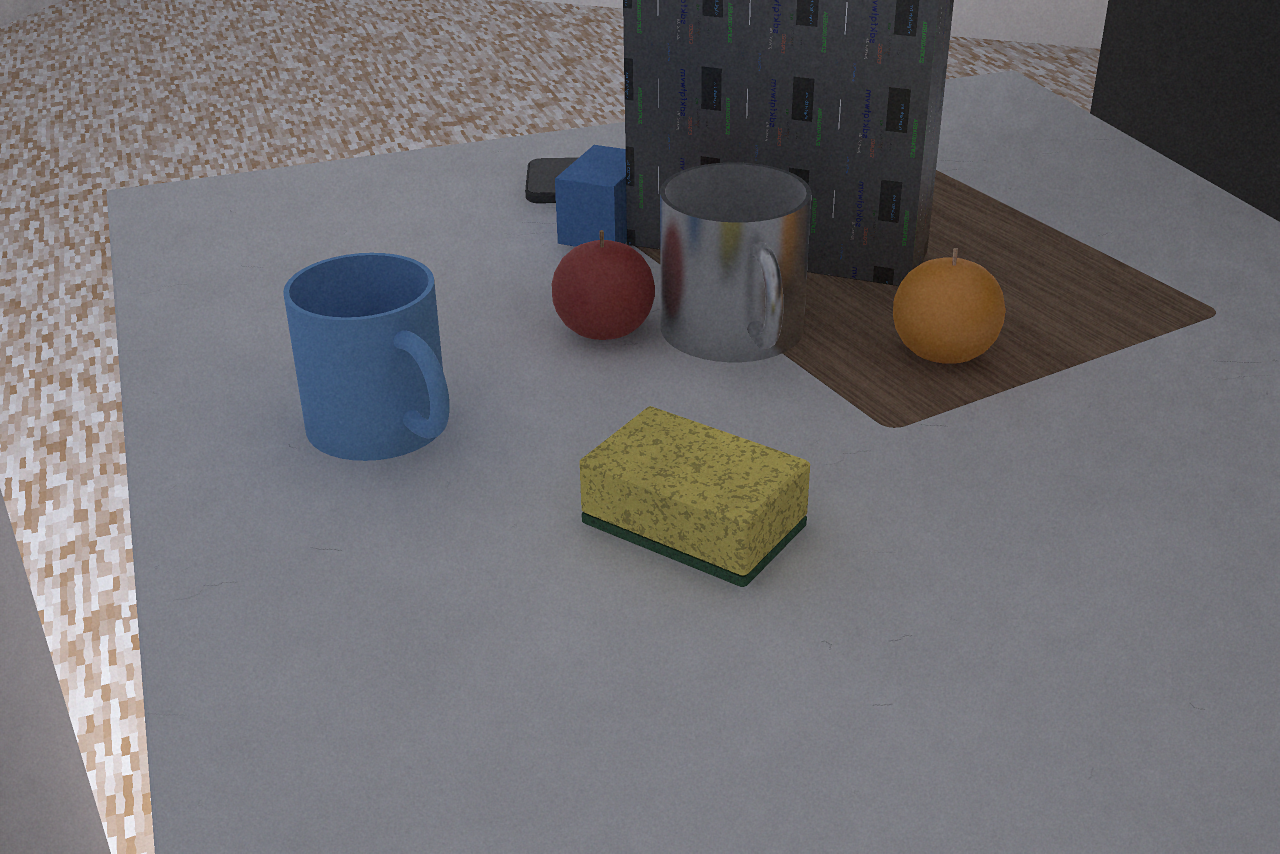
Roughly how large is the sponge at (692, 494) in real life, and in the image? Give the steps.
True span: about 11.1 cm
Edge pixels: (584, 456), (798, 532)
Span in the image = sqrt((798 - 584)^2 + (532 - 456)^2) = 227 px
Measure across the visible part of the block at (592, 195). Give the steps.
True span: about 4.8 cm
Edge pixels: (556, 196), (625, 195)
Span in the image = sqrt((625 - 556)^2 + (196 - 195)^2) = 69 px
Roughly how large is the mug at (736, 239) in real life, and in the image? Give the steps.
True span: about 12.7 cm
Edge pixels: (736, 162), (736, 361)
Span in the image = 361 - 162 = 199 px
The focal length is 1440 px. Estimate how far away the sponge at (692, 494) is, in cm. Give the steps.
Depth = focal length * true span / span in the image = 1440 * 11.1 / 227 = 70.4 cm
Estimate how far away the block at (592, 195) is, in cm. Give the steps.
Depth = focal length * true span / span in the image = 1440 * 4.8 / 69 = 100.2 cm
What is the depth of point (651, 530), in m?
0.696
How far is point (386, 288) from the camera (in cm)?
80.3
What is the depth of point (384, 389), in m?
0.754
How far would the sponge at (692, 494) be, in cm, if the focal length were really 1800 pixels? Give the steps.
Depth = focal length * true span / span in the image = 1800 * 11.1 / 227 = 88.0 cm
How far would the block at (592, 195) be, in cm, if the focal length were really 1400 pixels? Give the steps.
Depth = focal length * true span / span in the image = 1400 * 4.8 / 69 = 97.4 cm
